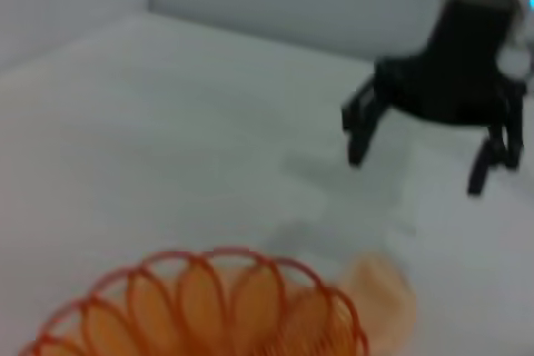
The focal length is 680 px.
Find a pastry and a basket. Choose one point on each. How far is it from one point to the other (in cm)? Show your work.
Pastry: pixel (379, 297), depth ≈ 42.4 cm
Basket: pixel (197, 352), depth ≈ 33.9 cm
Gap across the image ≈ 10.4 cm
Depth gap = 42.4 − 33.9 = 8.5 cm
Distance = √(gap across the image² + depth gap²) = √(10.4² + 8.5²) = 13.4 cm
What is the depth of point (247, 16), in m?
0.931
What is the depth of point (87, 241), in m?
0.441
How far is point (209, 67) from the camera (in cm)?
78.2
